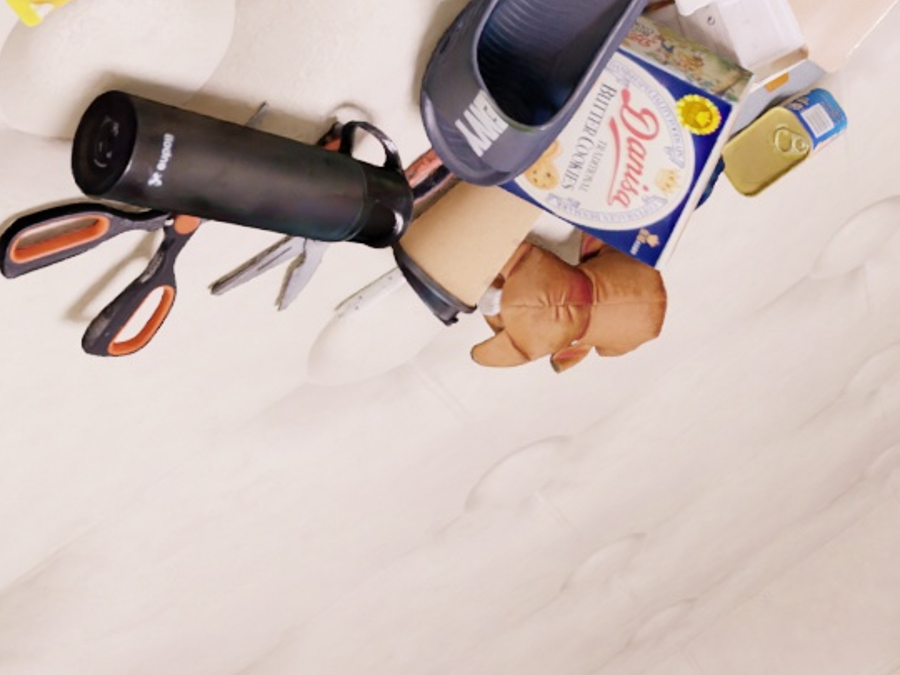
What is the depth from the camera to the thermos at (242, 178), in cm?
103.0
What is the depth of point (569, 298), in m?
1.340
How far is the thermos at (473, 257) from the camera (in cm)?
124.5
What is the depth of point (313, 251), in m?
1.178
